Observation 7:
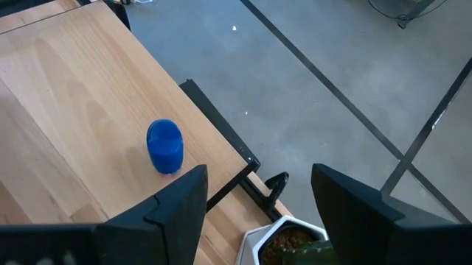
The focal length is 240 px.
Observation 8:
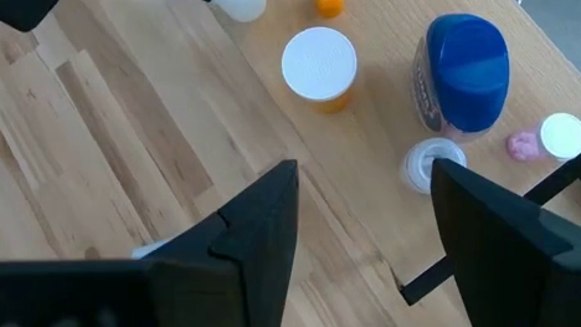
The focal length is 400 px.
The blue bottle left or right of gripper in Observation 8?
right
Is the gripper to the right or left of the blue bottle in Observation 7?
right
